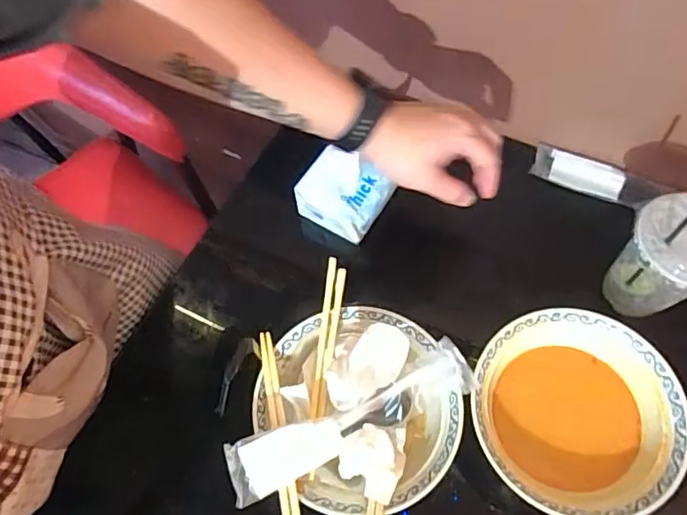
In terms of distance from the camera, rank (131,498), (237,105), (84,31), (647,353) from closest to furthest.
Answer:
1. (84,31)
2. (237,105)
3. (647,353)
4. (131,498)

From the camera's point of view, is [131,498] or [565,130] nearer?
[131,498]

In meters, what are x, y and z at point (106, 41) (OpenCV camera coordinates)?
(-0.153, -0.138, 0.347)

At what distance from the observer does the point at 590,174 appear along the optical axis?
2.133 ft

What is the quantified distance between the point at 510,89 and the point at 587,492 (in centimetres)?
44.6

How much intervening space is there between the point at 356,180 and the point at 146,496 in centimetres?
42.9

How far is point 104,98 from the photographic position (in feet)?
2.976

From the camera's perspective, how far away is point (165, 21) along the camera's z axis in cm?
34.6

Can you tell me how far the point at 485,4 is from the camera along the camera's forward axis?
0.565 metres

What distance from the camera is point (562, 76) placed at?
58.5 cm

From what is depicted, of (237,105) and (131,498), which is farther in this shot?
(131,498)

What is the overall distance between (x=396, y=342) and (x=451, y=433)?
9.7 centimetres

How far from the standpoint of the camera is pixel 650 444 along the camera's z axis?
45.9cm

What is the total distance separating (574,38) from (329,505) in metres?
0.500

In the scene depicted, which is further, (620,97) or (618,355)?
(620,97)

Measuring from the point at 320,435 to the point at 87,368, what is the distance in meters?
0.214

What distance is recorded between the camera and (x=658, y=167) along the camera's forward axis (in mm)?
628

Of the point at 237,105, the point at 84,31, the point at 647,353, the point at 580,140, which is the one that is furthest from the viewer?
the point at 580,140

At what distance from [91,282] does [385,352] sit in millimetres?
294

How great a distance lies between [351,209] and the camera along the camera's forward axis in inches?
23.31

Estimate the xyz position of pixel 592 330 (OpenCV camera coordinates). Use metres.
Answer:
(0.239, 0.071, 0.503)

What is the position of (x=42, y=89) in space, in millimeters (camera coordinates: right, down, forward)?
(-519, -286, 922)

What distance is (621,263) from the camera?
566 mm
